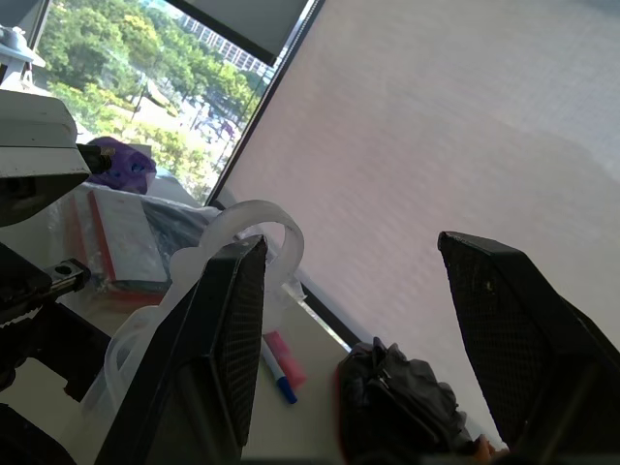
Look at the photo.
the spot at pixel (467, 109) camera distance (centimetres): 71.3
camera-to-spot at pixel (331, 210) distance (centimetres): 84.7
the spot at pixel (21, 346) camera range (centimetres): 15.1
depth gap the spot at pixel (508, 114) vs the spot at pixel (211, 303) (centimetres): 61.0
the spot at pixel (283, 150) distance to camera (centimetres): 91.2
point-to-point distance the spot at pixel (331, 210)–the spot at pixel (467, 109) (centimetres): 33.5
